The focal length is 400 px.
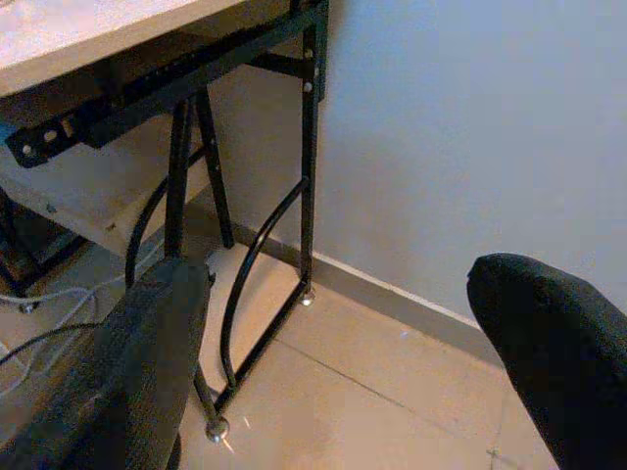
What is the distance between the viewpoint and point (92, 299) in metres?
0.977

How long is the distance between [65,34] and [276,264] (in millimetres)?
812

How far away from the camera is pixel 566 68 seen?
48.1 cm

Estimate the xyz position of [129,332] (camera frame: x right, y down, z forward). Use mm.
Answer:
(-30, 17, 64)

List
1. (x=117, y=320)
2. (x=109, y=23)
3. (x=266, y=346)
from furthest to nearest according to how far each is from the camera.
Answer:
1. (x=266, y=346)
2. (x=109, y=23)
3. (x=117, y=320)

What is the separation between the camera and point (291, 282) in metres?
0.976

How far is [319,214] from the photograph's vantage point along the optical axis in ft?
2.844

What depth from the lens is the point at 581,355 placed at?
0.065 meters

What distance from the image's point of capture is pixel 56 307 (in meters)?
0.955

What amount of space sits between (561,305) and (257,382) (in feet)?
2.847

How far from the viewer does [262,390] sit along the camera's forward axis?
84.9 cm

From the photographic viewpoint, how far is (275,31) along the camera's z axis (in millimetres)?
457

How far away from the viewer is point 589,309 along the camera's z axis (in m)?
0.067

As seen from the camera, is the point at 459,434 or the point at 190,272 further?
the point at 459,434

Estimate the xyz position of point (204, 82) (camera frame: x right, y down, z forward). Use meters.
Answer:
(-0.104, -0.142, 0.380)

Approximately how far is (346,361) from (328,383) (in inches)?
2.55

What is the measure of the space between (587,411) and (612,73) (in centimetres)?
54.6

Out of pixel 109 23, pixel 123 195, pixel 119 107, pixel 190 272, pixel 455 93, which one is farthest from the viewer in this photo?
pixel 123 195

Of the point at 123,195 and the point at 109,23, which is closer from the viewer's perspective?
the point at 109,23

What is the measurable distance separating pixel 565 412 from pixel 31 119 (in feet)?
1.120

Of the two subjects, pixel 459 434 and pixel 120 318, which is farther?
pixel 459 434

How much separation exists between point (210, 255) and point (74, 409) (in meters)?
0.997

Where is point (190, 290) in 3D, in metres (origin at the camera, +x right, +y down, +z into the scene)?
(-0.026, 0.013, 0.085)
